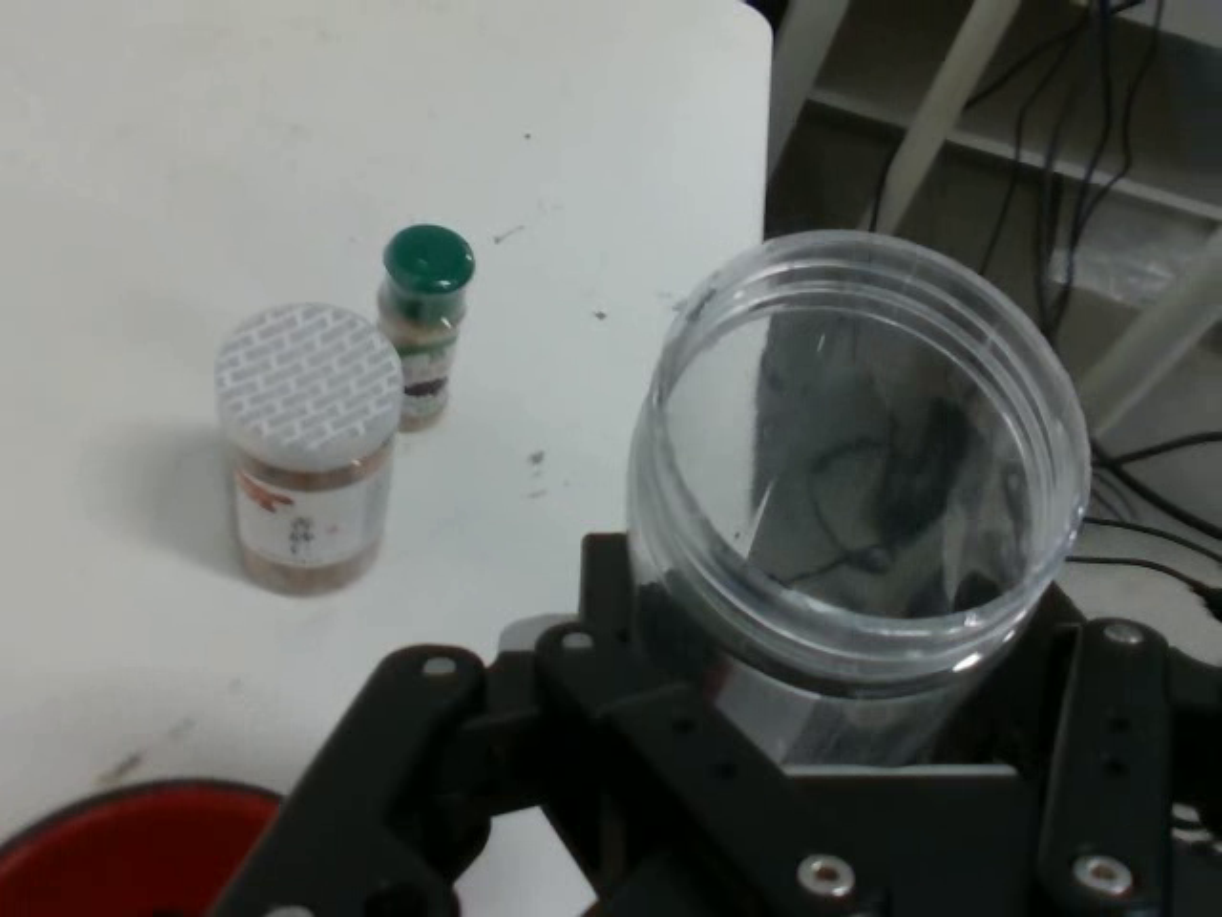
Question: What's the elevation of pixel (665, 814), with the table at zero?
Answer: 35.5 centimetres

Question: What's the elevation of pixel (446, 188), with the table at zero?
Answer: 0.0 centimetres

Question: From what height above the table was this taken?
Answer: 45.9 centimetres

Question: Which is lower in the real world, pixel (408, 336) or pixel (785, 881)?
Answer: Pixel (408, 336)

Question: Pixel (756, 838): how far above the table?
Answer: 36.5 centimetres

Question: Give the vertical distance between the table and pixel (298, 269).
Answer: 0.0 centimetres

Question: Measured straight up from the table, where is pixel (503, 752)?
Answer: 32.6 centimetres

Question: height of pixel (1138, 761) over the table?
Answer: 36.2 centimetres

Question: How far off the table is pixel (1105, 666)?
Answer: 35.0 centimetres

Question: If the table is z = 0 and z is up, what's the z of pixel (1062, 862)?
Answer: 36.9 centimetres

